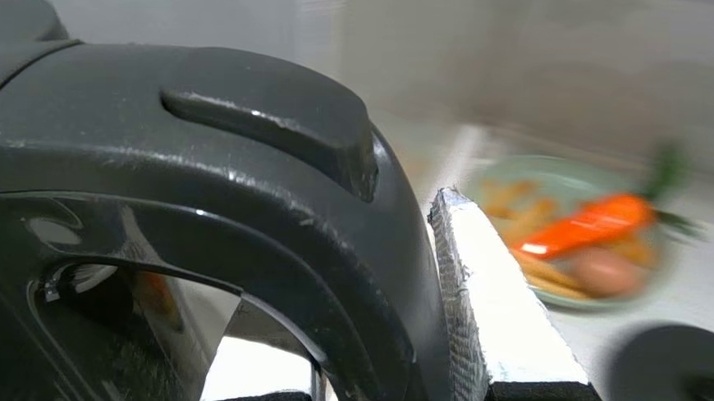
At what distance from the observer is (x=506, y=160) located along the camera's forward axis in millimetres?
588

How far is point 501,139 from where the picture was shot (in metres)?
0.60

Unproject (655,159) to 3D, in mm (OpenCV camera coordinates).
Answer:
(301, -40, 556)

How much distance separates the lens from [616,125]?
0.55 meters

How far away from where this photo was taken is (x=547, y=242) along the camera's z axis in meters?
0.49

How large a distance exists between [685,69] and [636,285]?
200 mm

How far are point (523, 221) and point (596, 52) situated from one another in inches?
6.67

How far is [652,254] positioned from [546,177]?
0.420 feet

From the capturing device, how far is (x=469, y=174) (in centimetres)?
57.2

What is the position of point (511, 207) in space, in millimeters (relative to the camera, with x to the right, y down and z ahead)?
(154, 9, 543)

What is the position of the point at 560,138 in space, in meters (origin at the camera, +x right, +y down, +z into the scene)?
(0.214, -0.064, 0.579)

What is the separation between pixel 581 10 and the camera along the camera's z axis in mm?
499

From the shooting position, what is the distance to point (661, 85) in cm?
51.3

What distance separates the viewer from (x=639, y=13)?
0.48 m

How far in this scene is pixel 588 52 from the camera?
0.52 metres
